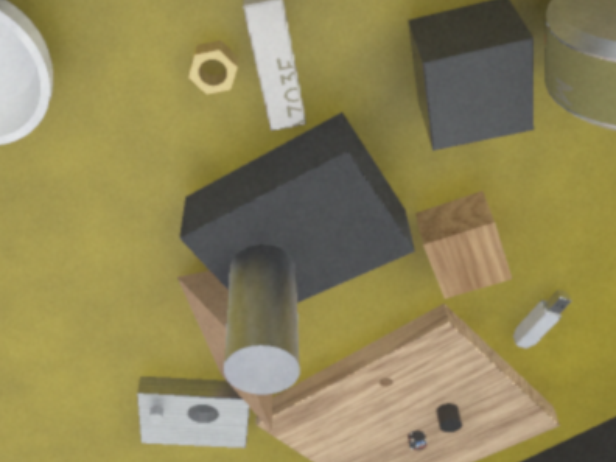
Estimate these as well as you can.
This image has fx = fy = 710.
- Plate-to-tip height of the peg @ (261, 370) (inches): 2.6
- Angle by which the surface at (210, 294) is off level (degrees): 90
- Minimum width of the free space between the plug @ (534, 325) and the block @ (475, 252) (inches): 1.9
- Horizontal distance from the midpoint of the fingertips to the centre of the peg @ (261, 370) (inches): 5.6
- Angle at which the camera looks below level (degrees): 50
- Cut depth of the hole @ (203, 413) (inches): 0.3
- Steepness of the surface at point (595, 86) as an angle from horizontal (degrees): 54
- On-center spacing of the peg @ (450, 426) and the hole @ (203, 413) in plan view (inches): 6.3
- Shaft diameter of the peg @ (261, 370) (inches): 1.3
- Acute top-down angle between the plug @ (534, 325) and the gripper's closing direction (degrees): 69
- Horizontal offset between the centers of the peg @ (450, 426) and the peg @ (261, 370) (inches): 7.3
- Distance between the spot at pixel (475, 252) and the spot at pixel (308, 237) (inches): 3.4
